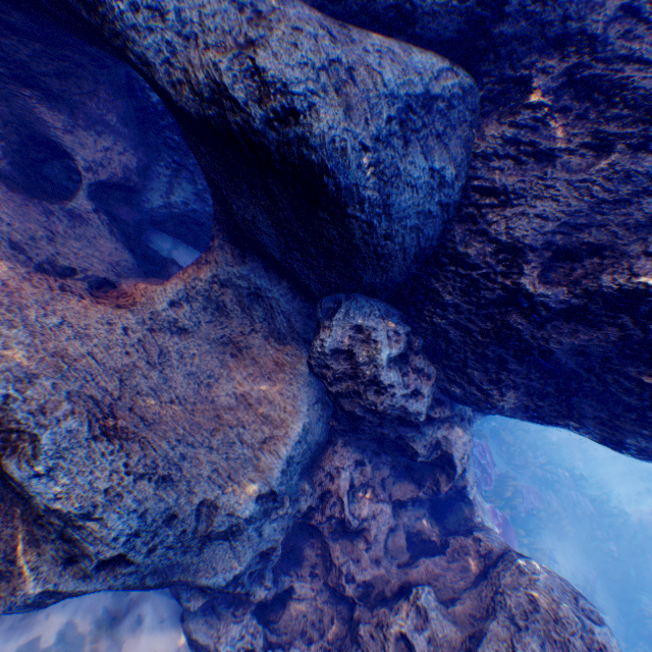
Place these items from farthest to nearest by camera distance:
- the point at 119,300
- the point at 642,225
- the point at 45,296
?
the point at 119,300, the point at 45,296, the point at 642,225

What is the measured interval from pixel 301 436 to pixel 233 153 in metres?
2.79

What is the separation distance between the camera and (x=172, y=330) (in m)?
3.44

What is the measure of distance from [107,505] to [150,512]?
0.32 metres

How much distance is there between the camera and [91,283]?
3443mm

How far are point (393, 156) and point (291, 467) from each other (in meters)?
3.09

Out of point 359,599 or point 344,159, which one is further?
point 359,599

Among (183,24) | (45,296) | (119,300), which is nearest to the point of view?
(183,24)

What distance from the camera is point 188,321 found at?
3.53 m

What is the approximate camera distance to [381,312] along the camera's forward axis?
332cm

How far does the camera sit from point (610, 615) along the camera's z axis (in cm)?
1108

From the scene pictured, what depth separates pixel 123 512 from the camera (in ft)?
8.03

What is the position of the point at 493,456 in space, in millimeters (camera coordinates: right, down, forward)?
(6109, 4772, 11883)

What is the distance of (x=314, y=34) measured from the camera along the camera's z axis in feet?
7.26

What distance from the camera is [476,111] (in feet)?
8.64

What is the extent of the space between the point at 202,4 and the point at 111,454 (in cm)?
324

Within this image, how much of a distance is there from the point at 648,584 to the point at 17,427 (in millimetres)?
20731

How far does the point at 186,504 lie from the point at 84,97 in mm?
4330

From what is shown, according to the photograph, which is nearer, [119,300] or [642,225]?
[642,225]

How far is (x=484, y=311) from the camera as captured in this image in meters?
3.02

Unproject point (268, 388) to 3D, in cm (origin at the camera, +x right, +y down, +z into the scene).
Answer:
(-66, 72, 372)

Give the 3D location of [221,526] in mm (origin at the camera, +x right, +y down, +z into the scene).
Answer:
(-967, 1854, 3020)

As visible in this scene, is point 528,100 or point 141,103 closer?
point 528,100
